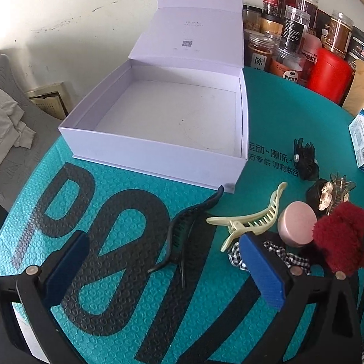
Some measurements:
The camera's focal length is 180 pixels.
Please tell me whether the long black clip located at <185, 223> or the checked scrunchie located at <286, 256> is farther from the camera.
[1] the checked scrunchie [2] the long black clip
[2] the long black clip
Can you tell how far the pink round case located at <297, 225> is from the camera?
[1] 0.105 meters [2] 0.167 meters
[2] 0.167 meters
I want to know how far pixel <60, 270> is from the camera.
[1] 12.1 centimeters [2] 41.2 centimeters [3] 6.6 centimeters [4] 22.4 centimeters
[3] 6.6 centimeters
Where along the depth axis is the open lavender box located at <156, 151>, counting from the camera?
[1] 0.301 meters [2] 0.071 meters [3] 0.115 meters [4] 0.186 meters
[4] 0.186 meters
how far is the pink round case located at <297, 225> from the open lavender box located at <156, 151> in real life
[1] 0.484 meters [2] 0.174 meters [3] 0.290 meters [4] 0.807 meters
[2] 0.174 meters
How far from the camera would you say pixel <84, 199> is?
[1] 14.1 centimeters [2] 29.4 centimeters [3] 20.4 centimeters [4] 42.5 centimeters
[3] 20.4 centimeters
